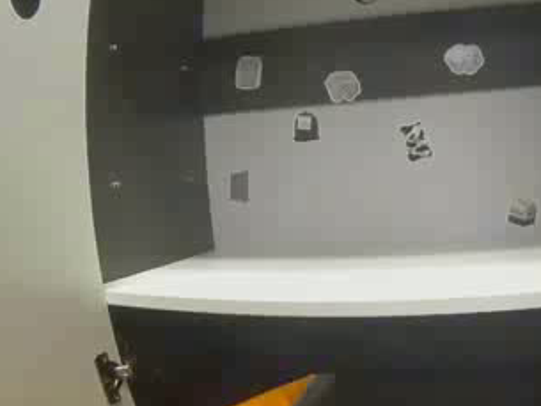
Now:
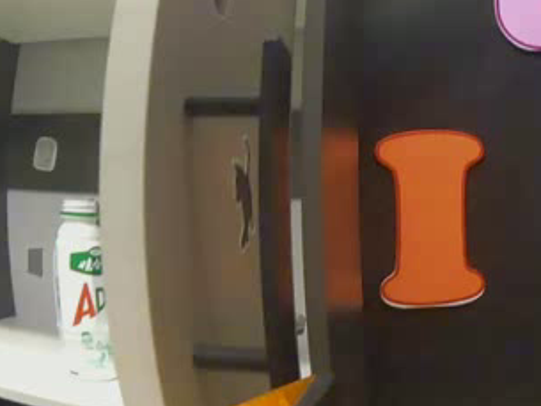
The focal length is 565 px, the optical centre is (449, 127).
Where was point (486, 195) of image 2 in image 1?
out of view
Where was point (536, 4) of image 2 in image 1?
out of view
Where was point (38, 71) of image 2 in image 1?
out of view
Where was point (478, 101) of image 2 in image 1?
out of view
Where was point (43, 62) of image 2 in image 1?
out of view
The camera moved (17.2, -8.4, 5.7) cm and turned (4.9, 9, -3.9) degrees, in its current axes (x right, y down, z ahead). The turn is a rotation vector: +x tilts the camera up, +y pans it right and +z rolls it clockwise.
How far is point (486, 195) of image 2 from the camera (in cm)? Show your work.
Match in image 1: out of view, so can't triangulate
Estimated depth ≈ 81.0 cm
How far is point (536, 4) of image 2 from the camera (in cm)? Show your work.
Match in image 1: out of view, so can't triangulate
Estimated depth ≈ 84.7 cm
